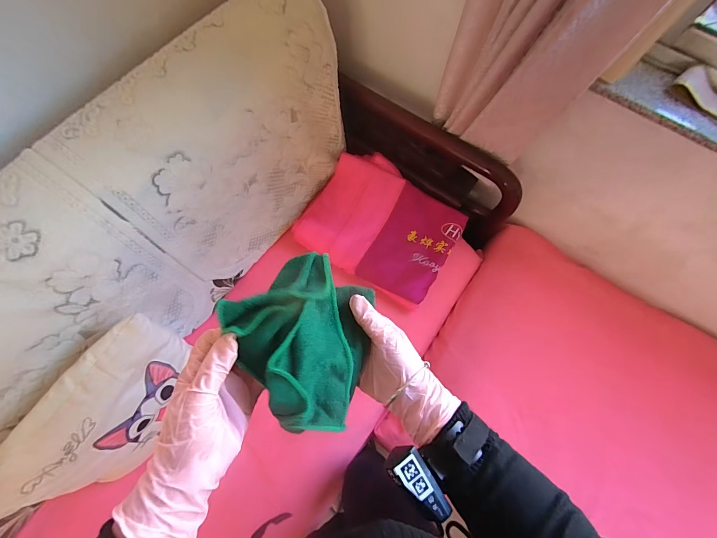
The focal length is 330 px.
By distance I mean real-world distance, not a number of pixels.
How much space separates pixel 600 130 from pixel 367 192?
55.0cm

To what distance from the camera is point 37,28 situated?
1.787 feet

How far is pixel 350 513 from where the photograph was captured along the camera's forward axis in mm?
712

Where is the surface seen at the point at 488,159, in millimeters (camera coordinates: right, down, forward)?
(339, -285, 853)

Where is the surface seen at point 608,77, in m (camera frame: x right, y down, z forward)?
(0.450, -0.345, 0.587)

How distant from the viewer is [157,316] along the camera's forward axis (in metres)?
0.71

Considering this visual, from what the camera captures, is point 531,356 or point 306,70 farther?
point 531,356

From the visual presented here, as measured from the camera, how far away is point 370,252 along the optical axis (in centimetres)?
89.8

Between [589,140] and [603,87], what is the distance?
163 millimetres

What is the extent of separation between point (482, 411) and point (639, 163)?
677 mm

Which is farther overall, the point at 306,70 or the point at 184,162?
the point at 306,70

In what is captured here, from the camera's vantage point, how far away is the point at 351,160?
92.8 centimetres

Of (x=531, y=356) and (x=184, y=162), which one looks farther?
(x=531, y=356)

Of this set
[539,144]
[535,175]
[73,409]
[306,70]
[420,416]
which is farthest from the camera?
[535,175]

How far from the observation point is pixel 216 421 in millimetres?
276

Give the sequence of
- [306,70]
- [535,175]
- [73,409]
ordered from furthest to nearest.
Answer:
[535,175] > [306,70] > [73,409]

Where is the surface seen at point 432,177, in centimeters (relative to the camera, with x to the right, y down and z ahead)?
(21.6, -26.5, 94.6)

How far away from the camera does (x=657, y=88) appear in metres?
0.61

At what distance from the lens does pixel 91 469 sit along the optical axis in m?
0.59

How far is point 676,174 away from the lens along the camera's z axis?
0.68 meters

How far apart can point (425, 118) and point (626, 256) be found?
2.272 feet

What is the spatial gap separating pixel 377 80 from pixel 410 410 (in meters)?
0.88

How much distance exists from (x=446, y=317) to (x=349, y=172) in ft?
1.66
